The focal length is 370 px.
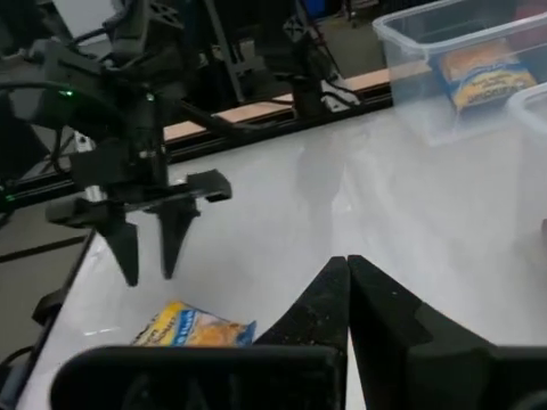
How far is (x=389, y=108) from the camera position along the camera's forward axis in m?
0.635

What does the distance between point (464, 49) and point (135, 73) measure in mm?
363

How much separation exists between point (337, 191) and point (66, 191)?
0.516 meters

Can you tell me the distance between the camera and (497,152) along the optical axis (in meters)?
0.463

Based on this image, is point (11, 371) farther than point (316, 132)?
No

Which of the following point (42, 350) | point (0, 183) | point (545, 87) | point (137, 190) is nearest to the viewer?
point (545, 87)

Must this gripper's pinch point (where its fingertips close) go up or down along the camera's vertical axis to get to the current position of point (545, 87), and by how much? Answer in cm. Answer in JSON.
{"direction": "up", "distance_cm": 11.6}

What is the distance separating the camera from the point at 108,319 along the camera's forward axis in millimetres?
420

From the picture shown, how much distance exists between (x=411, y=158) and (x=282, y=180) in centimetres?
18.8

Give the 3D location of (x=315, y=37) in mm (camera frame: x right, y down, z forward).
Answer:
(67, -267, 583)

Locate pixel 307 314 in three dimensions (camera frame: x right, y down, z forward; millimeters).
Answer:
(6, 20, 68)

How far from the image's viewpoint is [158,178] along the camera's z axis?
368 mm

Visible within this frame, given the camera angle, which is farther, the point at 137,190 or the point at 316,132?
the point at 316,132

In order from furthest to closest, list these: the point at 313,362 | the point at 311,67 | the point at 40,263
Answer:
the point at 40,263
the point at 311,67
the point at 313,362

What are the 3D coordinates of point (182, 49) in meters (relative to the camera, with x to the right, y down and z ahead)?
(-0.093, -0.162, 0.394)

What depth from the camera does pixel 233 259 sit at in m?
0.441

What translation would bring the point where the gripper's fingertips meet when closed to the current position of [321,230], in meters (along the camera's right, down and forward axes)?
(0.038, 0.011, 0.330)

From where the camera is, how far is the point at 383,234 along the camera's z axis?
405 mm

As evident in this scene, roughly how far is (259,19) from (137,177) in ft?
1.111

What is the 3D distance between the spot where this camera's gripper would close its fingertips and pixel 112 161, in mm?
278

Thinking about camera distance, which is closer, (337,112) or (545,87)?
(545,87)

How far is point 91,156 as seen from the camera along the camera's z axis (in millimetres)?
330

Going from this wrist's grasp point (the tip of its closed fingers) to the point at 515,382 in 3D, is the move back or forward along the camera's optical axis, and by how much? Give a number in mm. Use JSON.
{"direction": "back", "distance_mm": 75}

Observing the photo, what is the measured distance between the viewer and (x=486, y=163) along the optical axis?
451 millimetres

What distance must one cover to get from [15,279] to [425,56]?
2.485 m

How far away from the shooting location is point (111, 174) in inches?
13.04

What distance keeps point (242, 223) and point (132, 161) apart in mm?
187
